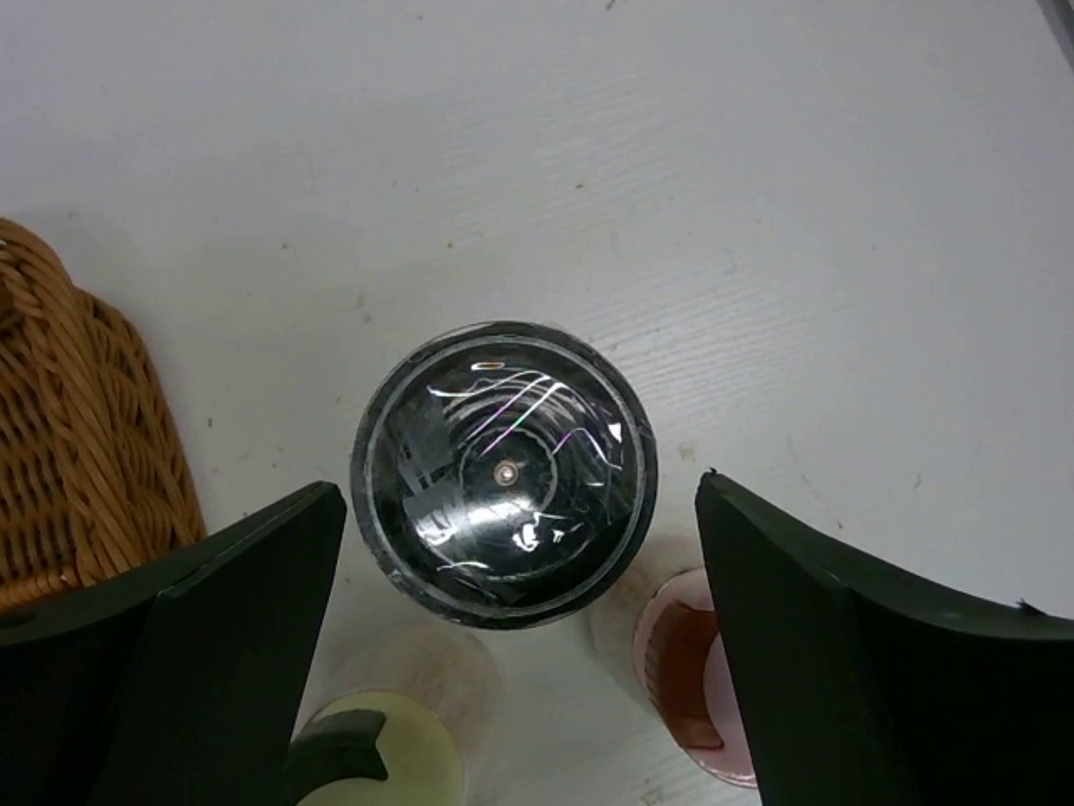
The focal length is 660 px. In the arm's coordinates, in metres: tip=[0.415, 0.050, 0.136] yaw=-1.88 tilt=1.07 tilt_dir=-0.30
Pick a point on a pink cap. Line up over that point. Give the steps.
Pink cap: pixel (697, 674)
Spot straight below the gripper: (517, 494)
Error right in the image ≈ 0.041 m
Error up in the image ≈ -0.042 m
Image right, in the arm's axes = (cos(yaw), sin(yaw)) = (cos(-1.88), sin(-1.88)) = (-0.304, -0.953)
Image up, in the arm's axes = (-sin(yaw), cos(yaw)) = (0.953, -0.304)
Move = error right * image right + error up * image up = 0.041 * (-0.304, -0.953) + (-0.042) * (0.953, -0.304) = (-0.052, -0.026) m
New position = tip + move = (0.415, 0.050) + (-0.052, -0.026) = (0.363, 0.024) m
Distance to move = sqrt((-0.052)^2 + (-0.026)^2) = 0.058 m
Already lined up (within 0.02 m)? 0.058 >= 0.02, so no
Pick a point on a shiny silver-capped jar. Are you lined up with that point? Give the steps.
Shiny silver-capped jar: pixel (505, 476)
Spot straight below the gripper: (517, 494)
Error right in the image ≈ -0.002 m
Error up in the image ≈ 0.003 m
Image right, in the arm's axes = (cos(yaw), sin(yaw)) = (cos(-1.88), sin(-1.88)) = (-0.304, -0.953)
Image up, in the arm's axes = (-sin(yaw), cos(yaw)) = (0.953, -0.304)
Move = error right * image right + error up * image up = -0.002 * (-0.304, -0.953) + 0.003 * (0.953, -0.304) = (0.003, 0.001) m
New position = tip + move = (0.415, 0.050) + (0.003, 0.001) = (0.418, 0.051) m
Distance to move = sqrt(0.003^2 + 0.001^2) = 0.003 m
Lined up (within 0.02 m)? 0.003 < 0.02, so yes
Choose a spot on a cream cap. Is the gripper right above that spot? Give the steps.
Cream cap: pixel (378, 758)
Spot straight below the gripper: (517, 494)
Error right in the image ≈ -0.033 m
Error up in the image ≈ -0.059 m
Image right, in the arm's axes = (cos(yaw), sin(yaw)) = (cos(-1.88), sin(-1.88)) = (-0.304, -0.953)
Image up, in the arm's axes = (-sin(yaw), cos(yaw)) = (0.953, -0.304)
Move = error right * image right + error up * image up = -0.033 * (-0.304, -0.953) + (-0.059) * (0.953, -0.304) = (-0.046, 0.049) m
New position = tip + move = (0.415, 0.050) + (-0.046, 0.049) = (0.369, 0.099) m
Distance to move = sqrt((-0.046)^2 + 0.049^2) = 0.067 m
Lined up (within 0.02 m)? 0.067 >= 0.02, so no
